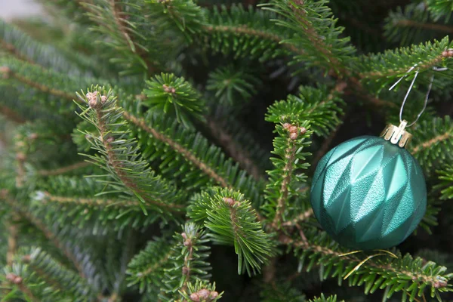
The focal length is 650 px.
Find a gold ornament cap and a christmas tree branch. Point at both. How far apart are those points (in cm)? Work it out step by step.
Gold ornament cap: pixel (397, 134), depth ≈ 33.9 cm
Christmas tree branch: pixel (125, 154), depth ≈ 33.0 cm
Gap across the image ≈ 14.0 cm
Depth gap = 33.9 - 33.0 = 0.9 cm
Straight-line distance = sqrt(gap across the image^2 + depth gap^2) = sqrt(14.0^2 + 0.9^2) = 14.0 cm
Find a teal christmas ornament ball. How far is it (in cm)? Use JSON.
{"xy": [369, 193], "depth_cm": 32.4}
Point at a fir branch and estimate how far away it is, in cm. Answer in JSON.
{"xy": [89, 205], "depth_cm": 38.5}
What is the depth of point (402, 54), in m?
0.353
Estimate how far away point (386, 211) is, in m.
0.324
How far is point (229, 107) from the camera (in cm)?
43.3
